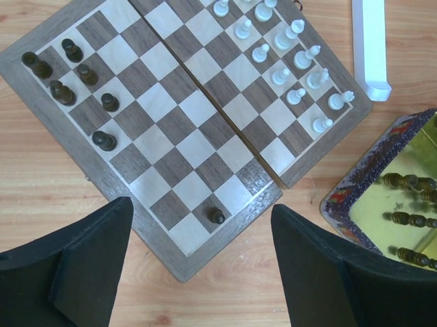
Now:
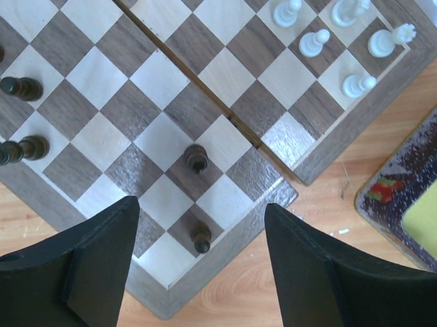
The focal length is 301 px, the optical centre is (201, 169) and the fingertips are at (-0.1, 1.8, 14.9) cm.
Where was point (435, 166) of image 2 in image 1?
[369, 178]
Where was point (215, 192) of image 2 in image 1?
[227, 187]
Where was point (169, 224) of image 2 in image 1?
[194, 207]
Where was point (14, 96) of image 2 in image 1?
[102, 106]
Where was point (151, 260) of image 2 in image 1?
[177, 233]
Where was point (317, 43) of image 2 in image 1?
[297, 96]
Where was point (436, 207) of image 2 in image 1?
[374, 215]
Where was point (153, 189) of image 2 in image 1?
[185, 180]
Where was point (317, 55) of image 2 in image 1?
[297, 104]
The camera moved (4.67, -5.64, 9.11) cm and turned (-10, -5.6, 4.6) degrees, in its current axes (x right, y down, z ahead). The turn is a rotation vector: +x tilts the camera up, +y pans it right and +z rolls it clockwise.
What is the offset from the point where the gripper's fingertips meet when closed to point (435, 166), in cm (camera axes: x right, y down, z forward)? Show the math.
Match in image 1: (369, 178)
Lens distortion: small
With the camera's turn undone = (369, 178) rotated by (10, 5.6, -4.6) degrees = (411, 108)
Parallax in y = 108 − 166 = -58 px
Pixels from centre = 108 − 169 = -61 px
Depth = (focal length × move down − pixels from centre × move ahead) ÷ parallax = (301 × (-5.64) − (-61) × 9.11) ÷ (-58) = (-1697.64 − (-555.71)) ÷ (-58) = -1141.93 ÷ (-58) = 19.7 cm
Right of the camera ≈ 15.5 cm
Down from the camera ≈ -0.2 cm
From the fingertips = (right, down, depth) − fingertips = (15.5, -0.2, 19.7) − (-0.1, 1.8, 14.9) = (15.6, -2.0, 4.8) cm
Between the fingers? no
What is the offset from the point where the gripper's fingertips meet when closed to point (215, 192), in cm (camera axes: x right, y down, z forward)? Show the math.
Match in image 1: (227, 187)
Lens distortion: small
With the camera's turn undone = (227, 187) rotated by (10, 5.6, -4.6) degrees = (257, 131)
Parallax in y = 131 − 192 = -61 px
Pixels from centre = 131 − 169 = -38 px
Depth = (focal length × move down − pixels from centre × move ahead) ÷ parallax = (301 × (-5.64) − (-38) × 9.11) ÷ (-61) = (-1697.64 − (-346.18)) ÷ (-61) = -1351.46 ÷ (-61) = 22.2 cm
Right of the camera = (x − centre x) × depth ÷ focal length = (215 − 201) × 22.2 ÷ 301 = 1.0 cm
Down from the camera = (y − centre y) × depth ÷ focal length = (192 − 169) × 22.2 ÷ 301 = 1.7 cm
From the fingertips = (right, down, depth) − fingertips = (1.0, 1.7, 22.2) − (-0.1, 1.8, 14.9) = (1.1, -0.1, 7.3) cm
Between the fingers? no
